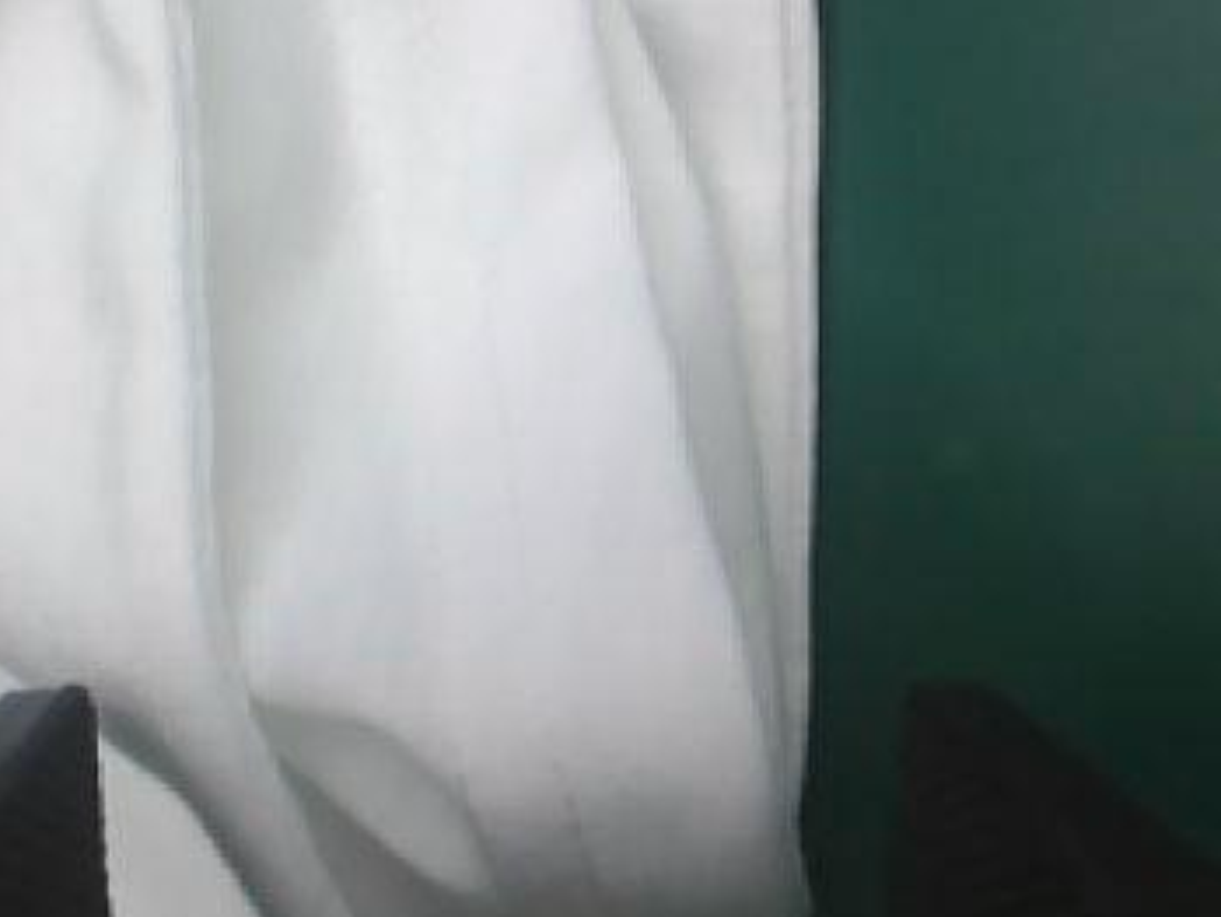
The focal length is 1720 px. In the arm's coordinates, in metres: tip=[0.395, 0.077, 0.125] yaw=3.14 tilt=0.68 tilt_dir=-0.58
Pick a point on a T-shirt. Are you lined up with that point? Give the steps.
T-shirt: at (229, 229)
Going straight down, the gripper lands at: (627, 752)
Gap right in the picture ≈ -0.035 m
Gap up in the picture ≈ 0.042 m
Picture right, in the arm's axes = (cos(yaw), sin(yaw)) = (cos(3.14), sin(3.14)) = (-1.000, 0.002)
Picture up, in the arm's axes = (-sin(yaw), cos(yaw)) = (-0.002, -1.000)
Move = gap right × picture right + gap up × picture up = -0.035 × (-1.000, 0.002) + 0.042 × (-0.002, -1.000) = (0.035, -0.042) m
Goal = tip + move = (0.395, 0.077) + (0.035, -0.042) = (0.430, 0.035) m
Length of the move = √(0.035² + (-0.042)²) = 0.055 m
Lined up (within 0.02 m)? 0.055 ≥ 0.02, so no
